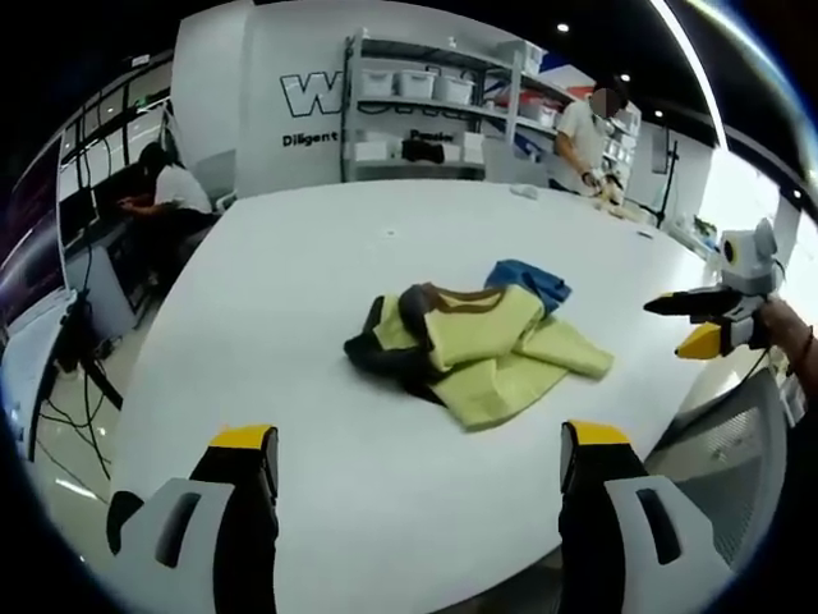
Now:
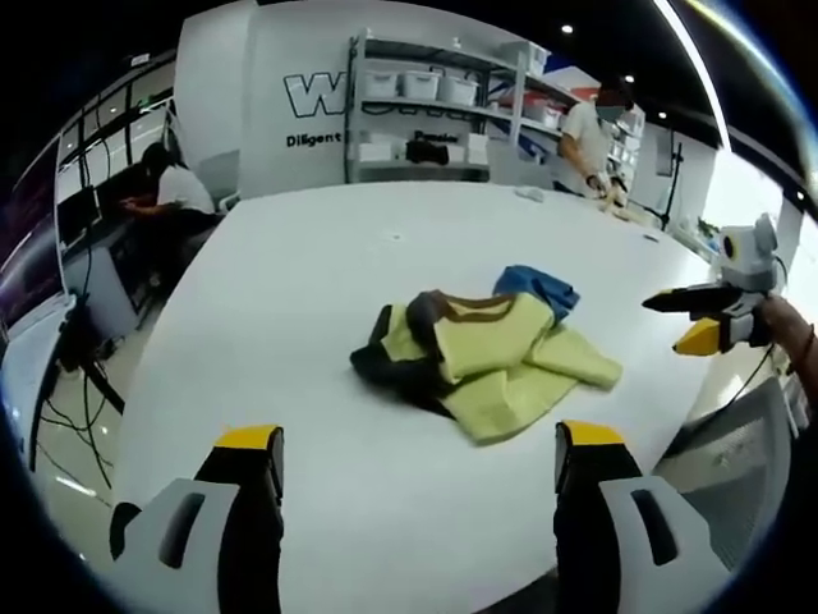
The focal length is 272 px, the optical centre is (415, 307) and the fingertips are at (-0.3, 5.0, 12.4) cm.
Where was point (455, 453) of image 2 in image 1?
[446, 440]
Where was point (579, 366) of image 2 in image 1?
[569, 356]
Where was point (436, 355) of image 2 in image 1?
[427, 344]
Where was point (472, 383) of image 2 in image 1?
[462, 371]
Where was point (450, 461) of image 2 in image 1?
[442, 449]
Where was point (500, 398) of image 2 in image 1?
[489, 386]
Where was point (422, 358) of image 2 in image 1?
[413, 347]
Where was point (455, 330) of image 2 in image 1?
[446, 321]
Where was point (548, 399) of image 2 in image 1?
[538, 388]
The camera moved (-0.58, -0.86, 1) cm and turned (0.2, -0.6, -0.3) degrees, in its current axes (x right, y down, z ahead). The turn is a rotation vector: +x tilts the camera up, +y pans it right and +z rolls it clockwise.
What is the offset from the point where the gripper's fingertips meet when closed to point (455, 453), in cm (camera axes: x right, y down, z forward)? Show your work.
In image 1: (446, 440)
Lens distortion: too large to triangulate
Estimated depth ≈ 21.3 cm
Right of the camera ≈ 3.6 cm
Down from the camera ≈ 12.9 cm
Offset = (right, down, depth) - fingertips = (3.6, 12.9, 21.3) - (-0.3, 5.0, 12.4) = (3.9, 7.9, 8.9) cm
Would closing now pinch that exact spot? no
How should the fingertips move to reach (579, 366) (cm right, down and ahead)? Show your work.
In image 1: (569, 356)
Lens distortion: too large to triangulate
Estimated depth ≈ 29.0 cm
Right of the camera ≈ 20.6 cm
Down from the camera ≈ 7.4 cm
Offset = (right, down, depth) - fingertips = (20.6, 7.4, 29.0) - (-0.3, 5.0, 12.4) = (20.9, 2.4, 16.6) cm
Would closing now pinch that exact spot? no
